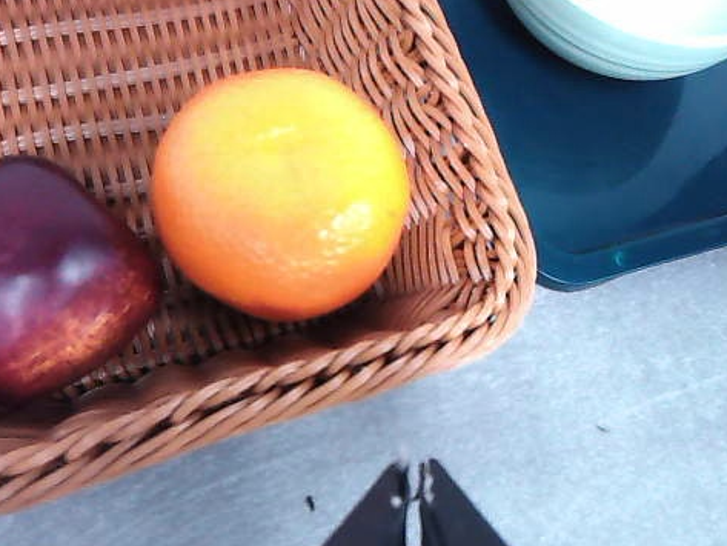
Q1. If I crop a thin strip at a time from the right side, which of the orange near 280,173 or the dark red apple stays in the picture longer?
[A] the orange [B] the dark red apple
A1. B

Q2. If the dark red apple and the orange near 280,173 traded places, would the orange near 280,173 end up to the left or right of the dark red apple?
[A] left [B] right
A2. A

